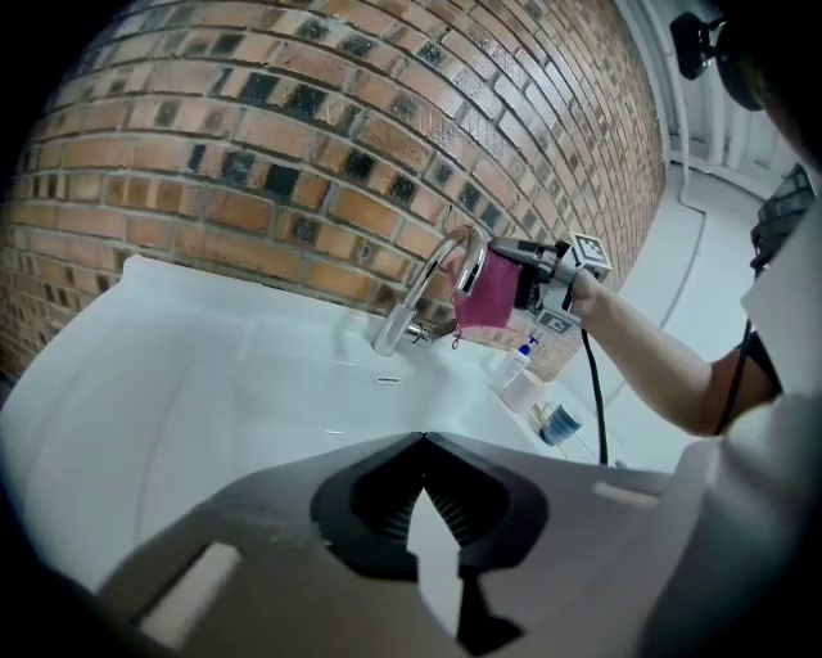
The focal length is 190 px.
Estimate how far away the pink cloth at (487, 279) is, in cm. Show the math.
True span ≈ 12.4 cm
Edges: (478, 325), (493, 252)
Span in pixels = √((493 − 478)² + (325 − 252)²) = 75 px
Distance = focal length × true span / span in pixels = 190 × 12.4 / 75 = 31.4 cm
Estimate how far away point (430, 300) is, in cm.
43.0
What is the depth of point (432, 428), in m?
0.42
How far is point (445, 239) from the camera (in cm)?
26.3
